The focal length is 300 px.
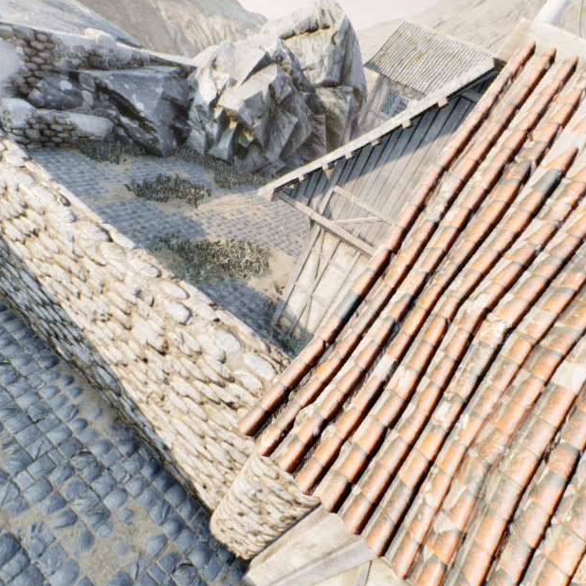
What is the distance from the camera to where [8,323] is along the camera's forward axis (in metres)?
5.19

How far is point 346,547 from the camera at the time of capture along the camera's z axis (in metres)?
2.23

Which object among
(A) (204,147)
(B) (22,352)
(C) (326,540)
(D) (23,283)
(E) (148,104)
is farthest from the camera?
(A) (204,147)

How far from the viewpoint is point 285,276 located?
363 inches

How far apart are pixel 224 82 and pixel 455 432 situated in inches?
622

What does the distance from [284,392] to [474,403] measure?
1.33 m

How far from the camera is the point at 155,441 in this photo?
14.0 ft

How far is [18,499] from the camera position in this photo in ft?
12.0

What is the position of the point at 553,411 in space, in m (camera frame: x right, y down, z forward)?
(1.72, 0.78, 2.01)

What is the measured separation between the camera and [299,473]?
2154 mm

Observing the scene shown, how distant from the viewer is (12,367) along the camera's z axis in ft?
15.5

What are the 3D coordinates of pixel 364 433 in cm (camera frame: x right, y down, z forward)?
(50, 99, 213)

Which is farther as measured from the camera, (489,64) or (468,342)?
(489,64)

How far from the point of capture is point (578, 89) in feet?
8.48

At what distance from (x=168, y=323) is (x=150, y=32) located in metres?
51.9

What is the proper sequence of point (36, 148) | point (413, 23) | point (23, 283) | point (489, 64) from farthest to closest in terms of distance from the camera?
point (413, 23), point (36, 148), point (23, 283), point (489, 64)

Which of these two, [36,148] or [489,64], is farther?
[36,148]

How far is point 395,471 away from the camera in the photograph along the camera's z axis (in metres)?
2.04

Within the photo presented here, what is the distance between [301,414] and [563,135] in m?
3.15

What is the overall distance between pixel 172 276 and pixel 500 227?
2.99 meters

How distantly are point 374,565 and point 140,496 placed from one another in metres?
3.36

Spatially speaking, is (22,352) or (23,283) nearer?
(23,283)

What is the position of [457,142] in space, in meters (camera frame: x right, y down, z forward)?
(1.39, -1.27, 2.58)
